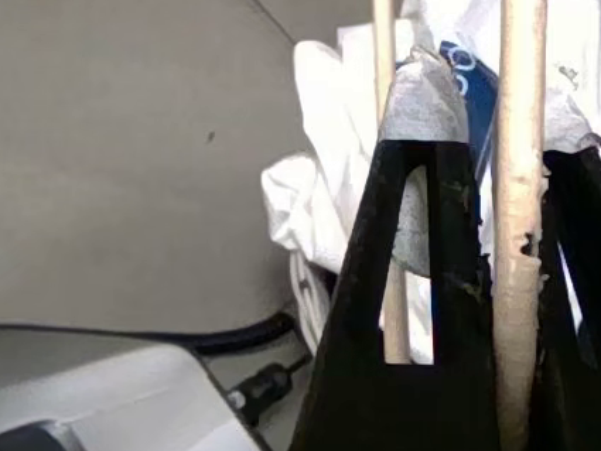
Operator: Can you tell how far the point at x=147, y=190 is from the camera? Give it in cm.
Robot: Roughly 97.2 cm.
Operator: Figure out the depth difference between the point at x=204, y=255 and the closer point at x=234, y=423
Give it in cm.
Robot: Roughly 30.7 cm.
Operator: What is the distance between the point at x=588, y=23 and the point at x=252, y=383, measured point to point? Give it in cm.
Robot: Roughly 33.9 cm.
